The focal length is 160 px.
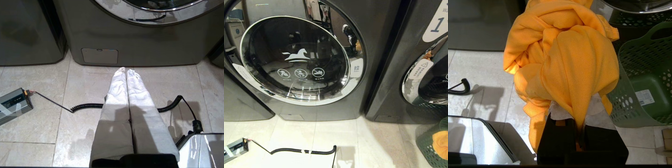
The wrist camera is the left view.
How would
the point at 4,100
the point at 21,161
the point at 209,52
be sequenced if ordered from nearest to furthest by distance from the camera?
the point at 21,161, the point at 4,100, the point at 209,52

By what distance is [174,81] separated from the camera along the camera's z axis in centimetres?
79.4

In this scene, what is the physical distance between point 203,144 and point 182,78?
41.6 cm

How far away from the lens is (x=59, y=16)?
56.4 cm

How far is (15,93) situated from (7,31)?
257 millimetres

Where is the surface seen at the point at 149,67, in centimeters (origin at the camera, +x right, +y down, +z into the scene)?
(19.2, -8.4, 82.4)

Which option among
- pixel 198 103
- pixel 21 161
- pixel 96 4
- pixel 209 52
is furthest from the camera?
pixel 209 52

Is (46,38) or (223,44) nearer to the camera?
(46,38)

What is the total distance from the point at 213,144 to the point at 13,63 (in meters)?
0.868

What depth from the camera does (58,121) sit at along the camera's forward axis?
0.694m

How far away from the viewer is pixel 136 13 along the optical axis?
1.648ft

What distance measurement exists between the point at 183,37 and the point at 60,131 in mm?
622

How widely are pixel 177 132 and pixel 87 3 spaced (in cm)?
60.4

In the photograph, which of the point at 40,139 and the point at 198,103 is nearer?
the point at 40,139

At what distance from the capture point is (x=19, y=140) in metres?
0.658

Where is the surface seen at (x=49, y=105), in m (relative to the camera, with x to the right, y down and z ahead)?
(-0.281, 0.098, 0.724)

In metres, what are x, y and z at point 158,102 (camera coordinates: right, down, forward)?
(0.213, 0.086, 0.741)

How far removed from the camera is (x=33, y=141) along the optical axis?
65.7 cm

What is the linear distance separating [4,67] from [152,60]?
2.407 feet

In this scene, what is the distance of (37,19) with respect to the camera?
57.7 centimetres

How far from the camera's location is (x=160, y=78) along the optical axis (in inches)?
31.49

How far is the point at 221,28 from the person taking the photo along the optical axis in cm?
60.1
